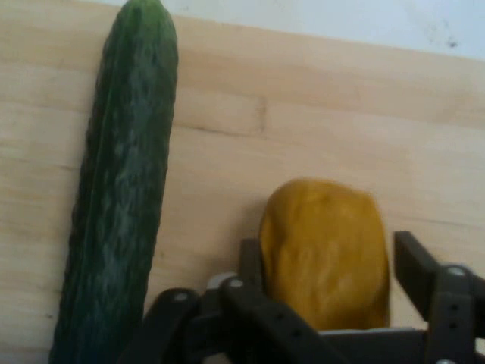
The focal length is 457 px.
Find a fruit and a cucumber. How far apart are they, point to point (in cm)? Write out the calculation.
Fruit: pixel (326, 221), depth ≈ 17.1 cm
Cucumber: pixel (120, 205), depth ≈ 19.9 cm
Difference across the image ≈ 8.4 cm
Depth difference = 19.9 - 17.1 = 2.8 cm
Straight-line distance = sqrt(difference across the image^2 + depth difference^2) = sqrt(8.4^2 + 2.8^2) = 8.9 cm
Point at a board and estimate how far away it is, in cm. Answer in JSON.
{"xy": [304, 114], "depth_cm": 25.7}
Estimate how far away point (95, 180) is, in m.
0.20
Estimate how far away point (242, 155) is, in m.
0.25
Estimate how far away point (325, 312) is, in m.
0.15
